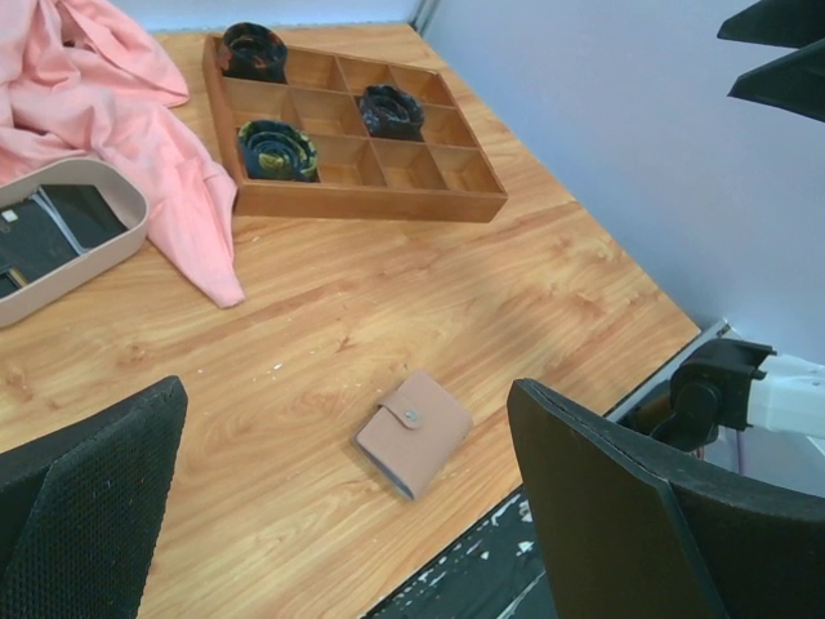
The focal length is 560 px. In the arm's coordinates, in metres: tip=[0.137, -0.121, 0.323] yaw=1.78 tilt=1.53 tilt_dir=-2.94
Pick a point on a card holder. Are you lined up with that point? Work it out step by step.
Card holder: at (409, 439)
Where the gripper would land if lowered vertically: (201, 599)
Gap right in the image ≈ 0.154 m
Gap up in the image ≈ 0.137 m
Image right, in the arm's axes = (cos(yaw), sin(yaw)) = (cos(1.78), sin(1.78)) = (-0.208, 0.978)
Image up, in the arm's axes = (-sin(yaw), cos(yaw)) = (-0.978, -0.208)
Move = gap right · image right + gap up · image up = 0.154 · (-0.208, 0.978) + 0.137 · (-0.978, -0.208) = (-0.166, 0.122) m
Goal = tip + move = (0.137, -0.121) + (-0.166, 0.122) = (-0.029, 0.001) m
Distance to move = √((-0.166)² + 0.122²) = 0.206 m
Lined up (within 0.02 m)? 0.206 ≥ 0.02, so no
